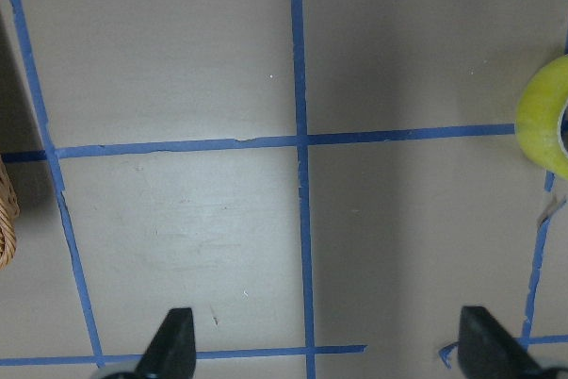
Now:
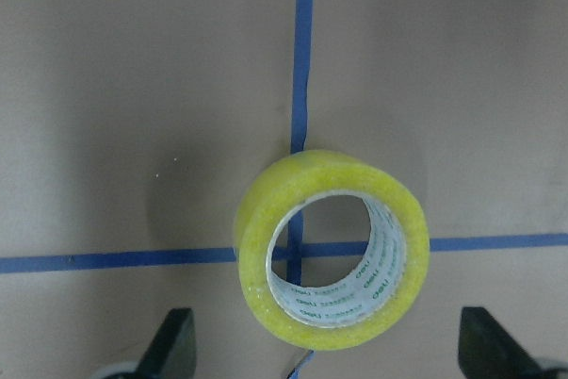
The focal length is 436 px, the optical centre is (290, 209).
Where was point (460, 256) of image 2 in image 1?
out of view
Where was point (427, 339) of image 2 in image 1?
out of view
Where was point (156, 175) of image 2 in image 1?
[471, 78]
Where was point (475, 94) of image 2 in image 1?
out of view
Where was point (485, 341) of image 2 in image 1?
on the gripper
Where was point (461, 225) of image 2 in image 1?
out of view
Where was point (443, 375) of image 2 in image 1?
out of view
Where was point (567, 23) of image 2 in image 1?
out of view
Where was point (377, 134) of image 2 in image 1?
out of view
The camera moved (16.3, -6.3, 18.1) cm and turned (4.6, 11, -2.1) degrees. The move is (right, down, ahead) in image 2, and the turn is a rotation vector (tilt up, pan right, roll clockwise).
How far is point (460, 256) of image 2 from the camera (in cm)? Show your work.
Same point in image 1: out of view, so can't triangulate
Depth ~ 28.8 cm
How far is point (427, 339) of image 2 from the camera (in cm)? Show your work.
Same point in image 1: out of view, so can't triangulate
Depth ~ 29.6 cm
